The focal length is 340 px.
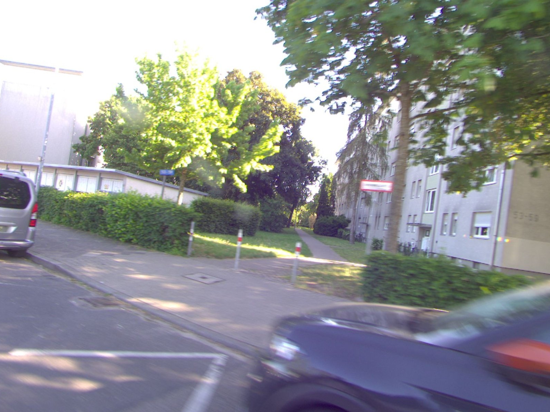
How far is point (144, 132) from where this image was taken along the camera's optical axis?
1314cm

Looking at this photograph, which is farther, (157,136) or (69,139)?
(69,139)

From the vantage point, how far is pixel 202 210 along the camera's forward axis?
1777 cm

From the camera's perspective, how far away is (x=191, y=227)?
9.62 m

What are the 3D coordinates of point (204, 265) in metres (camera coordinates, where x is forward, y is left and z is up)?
(8.53, 1.77, -1.45)

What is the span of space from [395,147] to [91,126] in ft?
142

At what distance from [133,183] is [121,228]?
10.1m

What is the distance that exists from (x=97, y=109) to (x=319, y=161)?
3705 centimetres

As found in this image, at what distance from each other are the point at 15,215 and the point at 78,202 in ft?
17.5

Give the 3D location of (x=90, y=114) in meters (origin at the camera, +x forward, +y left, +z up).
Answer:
(49.03, 26.07, 12.47)

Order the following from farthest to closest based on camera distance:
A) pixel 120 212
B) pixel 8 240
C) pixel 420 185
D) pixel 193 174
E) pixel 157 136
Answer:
pixel 420 185 > pixel 193 174 > pixel 157 136 > pixel 120 212 > pixel 8 240

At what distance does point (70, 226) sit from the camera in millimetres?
12628

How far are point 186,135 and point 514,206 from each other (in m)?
14.4

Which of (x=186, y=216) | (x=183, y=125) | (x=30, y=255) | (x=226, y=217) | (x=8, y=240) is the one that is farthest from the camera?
(x=226, y=217)

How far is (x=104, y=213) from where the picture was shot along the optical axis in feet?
37.2

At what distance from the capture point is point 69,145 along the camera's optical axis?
46209 mm

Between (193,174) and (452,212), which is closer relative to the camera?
(193,174)

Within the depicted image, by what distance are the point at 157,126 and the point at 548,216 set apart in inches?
688

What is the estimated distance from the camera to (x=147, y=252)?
949cm

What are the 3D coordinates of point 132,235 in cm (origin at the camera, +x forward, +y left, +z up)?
(1027, 428, -85)

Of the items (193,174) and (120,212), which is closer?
(120,212)

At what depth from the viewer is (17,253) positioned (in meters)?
7.35

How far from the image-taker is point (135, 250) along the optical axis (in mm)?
9672
